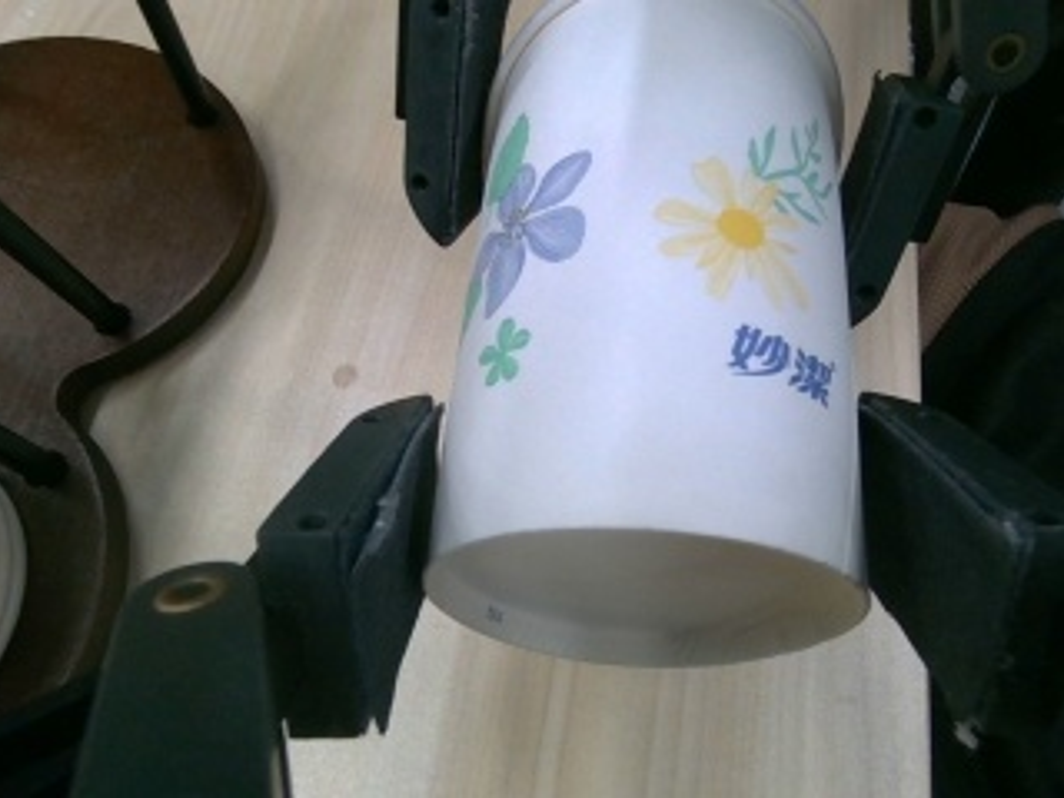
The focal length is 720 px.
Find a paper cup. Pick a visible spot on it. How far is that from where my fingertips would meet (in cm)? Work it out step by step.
Where the fingertips would meet: at (637, 447), depth ≈ 11.4 cm
Paper cup: at (646, 523), depth ≈ 6.2 cm
Forward = object depth − fingertip depth = 6.2 − 11.4 = -5.2 cm
Right of the fingertips ≈ -0.4 cm
Down from the fingertips ≈ 0.3 cm
Distance = √(forward² + right² + down²) = √((-5.2)² + (-0.4)² + 0.3²) = 5.2 cm
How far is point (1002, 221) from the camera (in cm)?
31.1
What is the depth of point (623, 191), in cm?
7.6
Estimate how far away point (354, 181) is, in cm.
20.7
